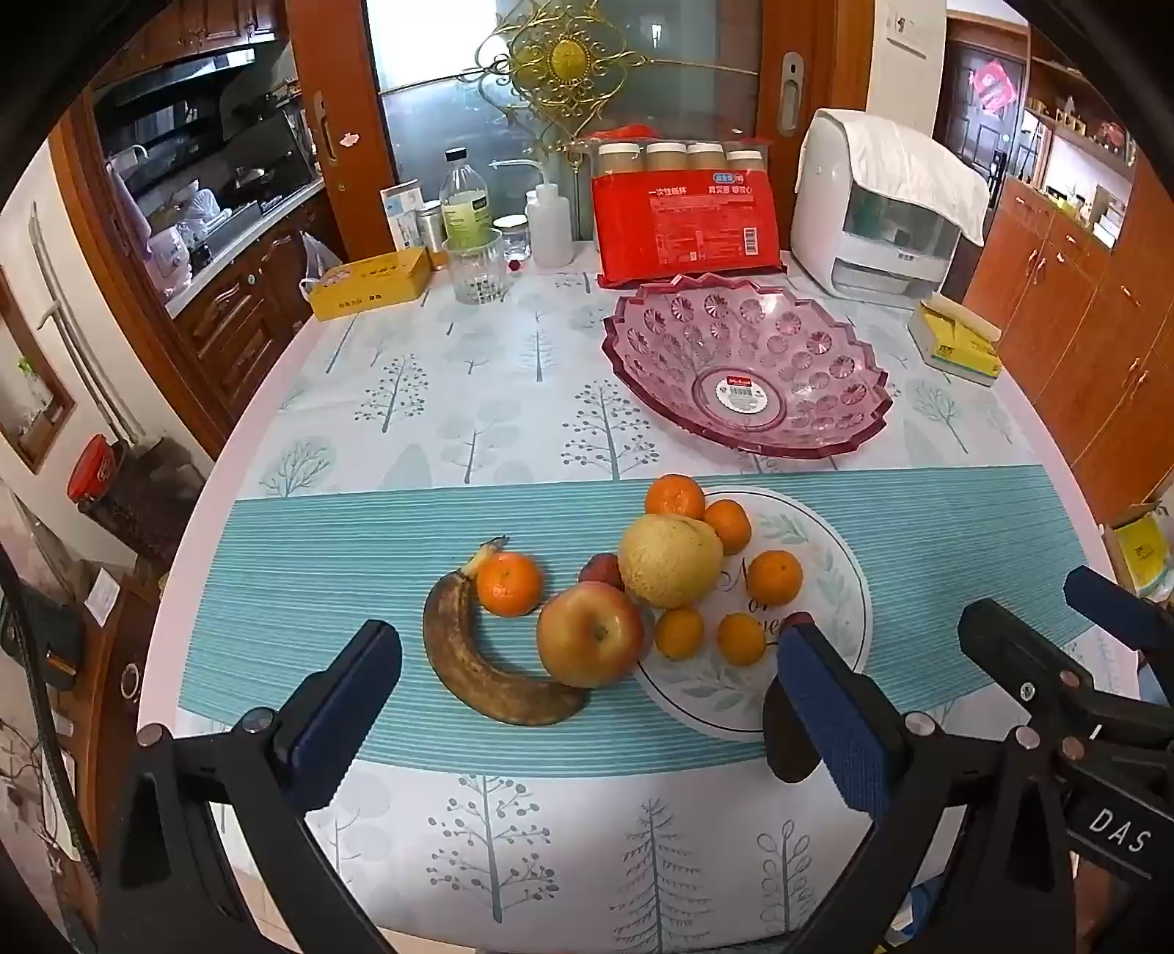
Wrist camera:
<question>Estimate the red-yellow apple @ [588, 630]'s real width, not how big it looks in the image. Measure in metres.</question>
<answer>0.062m.</answer>
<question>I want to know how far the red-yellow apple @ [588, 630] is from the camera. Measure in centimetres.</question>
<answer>24.9cm.</answer>
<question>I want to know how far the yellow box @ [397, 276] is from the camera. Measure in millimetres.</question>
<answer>549mm.</answer>
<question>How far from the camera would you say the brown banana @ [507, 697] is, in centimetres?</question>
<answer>25.0cm.</answer>
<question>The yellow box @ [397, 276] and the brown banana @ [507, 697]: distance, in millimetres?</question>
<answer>573mm.</answer>
